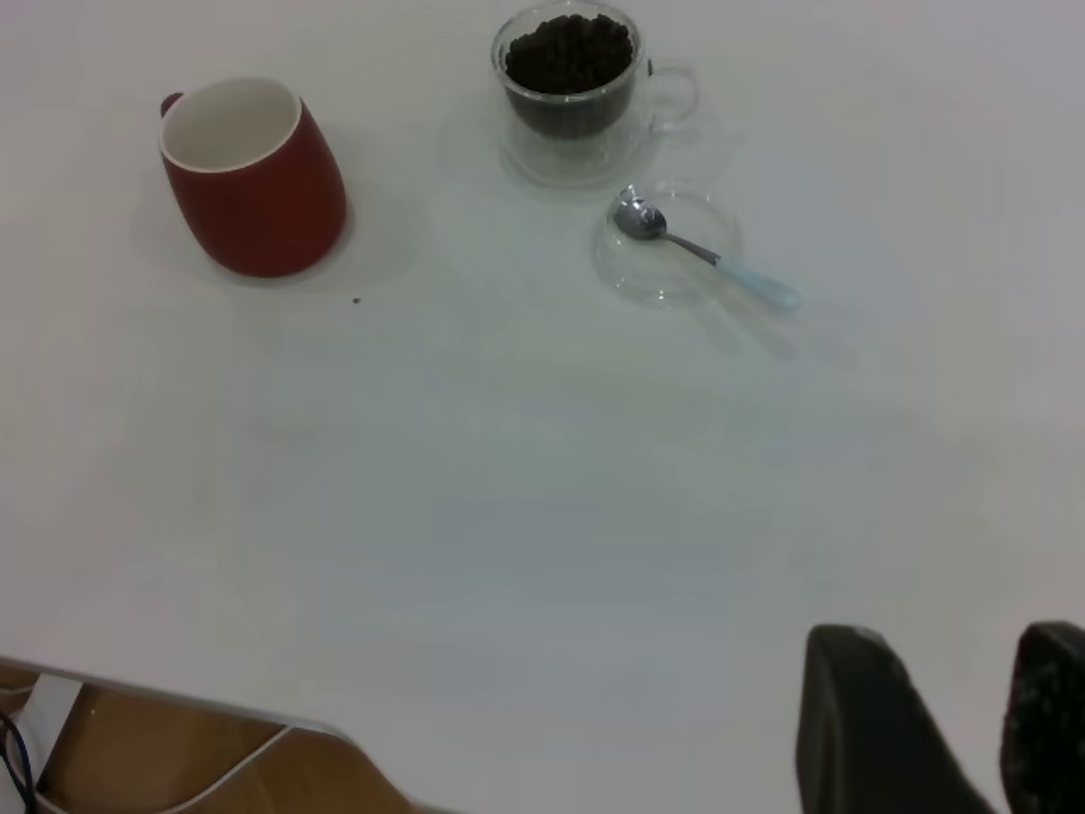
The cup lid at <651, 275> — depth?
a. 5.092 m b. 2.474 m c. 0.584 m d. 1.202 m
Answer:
c. 0.584 m
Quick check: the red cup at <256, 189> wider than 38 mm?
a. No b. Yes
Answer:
b. Yes
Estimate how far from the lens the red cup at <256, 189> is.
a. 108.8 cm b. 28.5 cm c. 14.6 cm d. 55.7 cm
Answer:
d. 55.7 cm
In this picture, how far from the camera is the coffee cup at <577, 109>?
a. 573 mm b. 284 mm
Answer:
a. 573 mm
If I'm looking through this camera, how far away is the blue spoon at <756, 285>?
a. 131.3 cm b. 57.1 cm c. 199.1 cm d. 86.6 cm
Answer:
b. 57.1 cm
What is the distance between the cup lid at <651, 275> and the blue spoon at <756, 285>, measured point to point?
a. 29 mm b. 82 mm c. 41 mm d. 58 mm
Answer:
d. 58 mm
